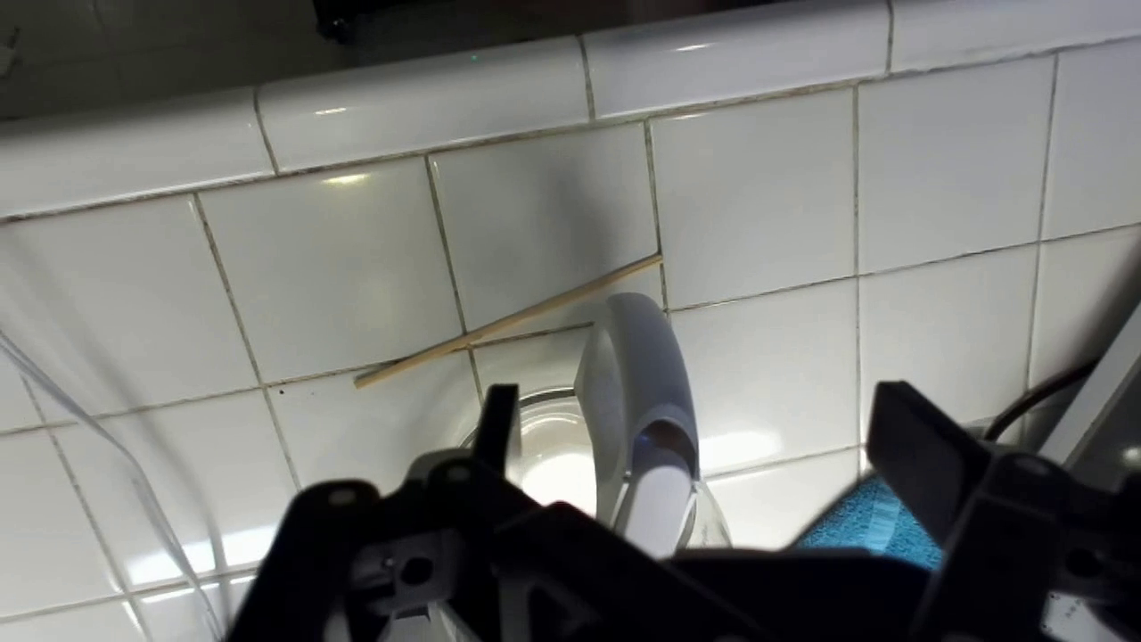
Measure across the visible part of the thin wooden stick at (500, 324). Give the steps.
Physical size ≈ 18.1 cm
Opposite edges: (355, 385), (662, 258)
Size in pixels = √((662 − 355)² + (385 − 258)²) = 332 px
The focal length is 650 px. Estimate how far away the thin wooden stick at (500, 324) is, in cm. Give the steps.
Distance from the camera = focal length × physical size / size in pixels = 650 × 18.1 / 332 = 35.4 cm
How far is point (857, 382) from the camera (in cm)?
39.6
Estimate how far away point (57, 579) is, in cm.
37.8
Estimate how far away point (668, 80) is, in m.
0.33
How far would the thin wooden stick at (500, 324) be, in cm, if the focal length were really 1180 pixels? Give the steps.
Distance from the camera = focal length × physical size / size in pixels = 1180 × 18.1 / 332 = 64.3 cm
